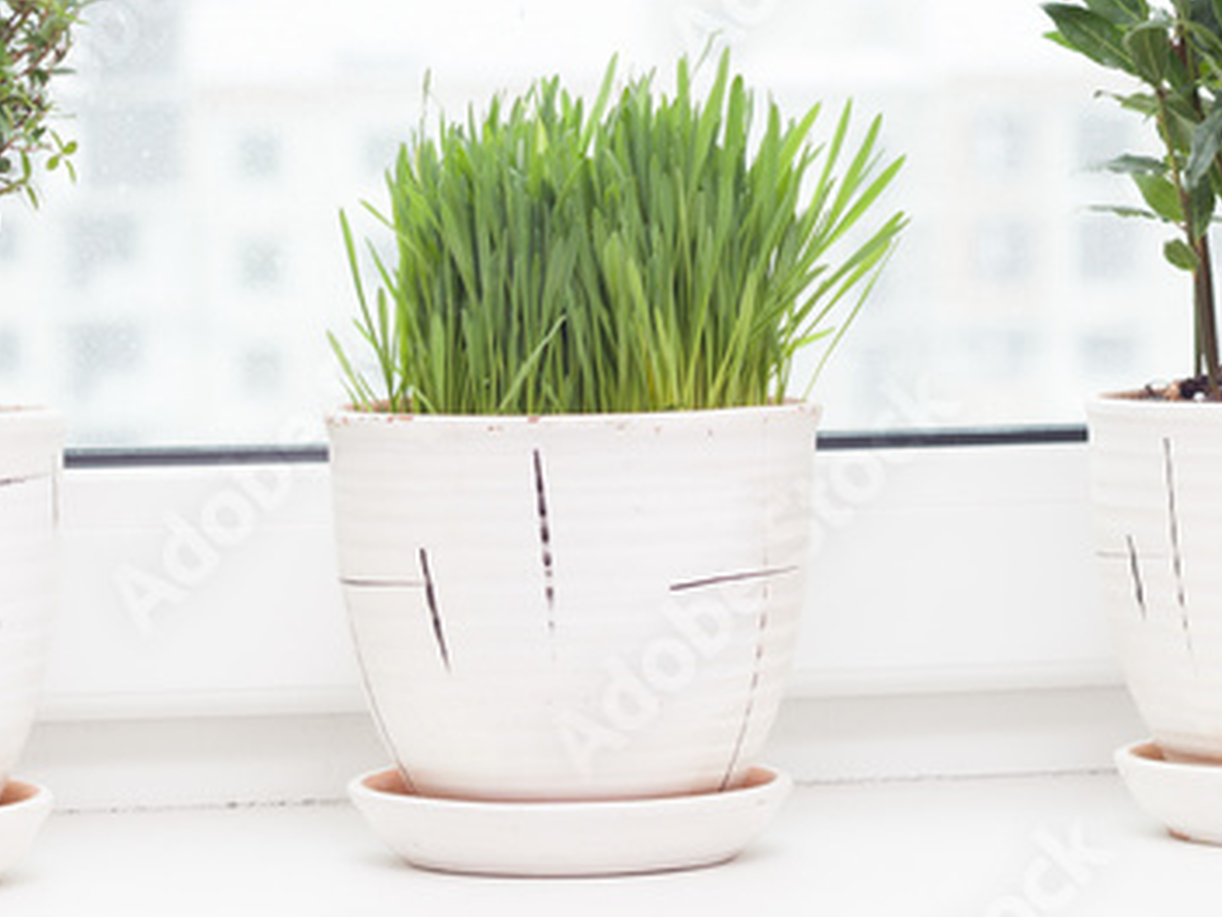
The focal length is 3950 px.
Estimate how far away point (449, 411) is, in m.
1.110
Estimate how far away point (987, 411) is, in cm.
126.6
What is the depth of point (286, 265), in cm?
123.5
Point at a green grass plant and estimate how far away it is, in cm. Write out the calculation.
Position in the image: (616, 255)
Edge pixels: (359, 303), (886, 192)
Apparent size = sqrt((886 - 359)^2 + (303 - 192)^2) = 539 px
True size: about 15.1 cm
Distance from the camera = focal length * true size / apparent size = 3950 * 15.1 / 539 = 110.7 cm
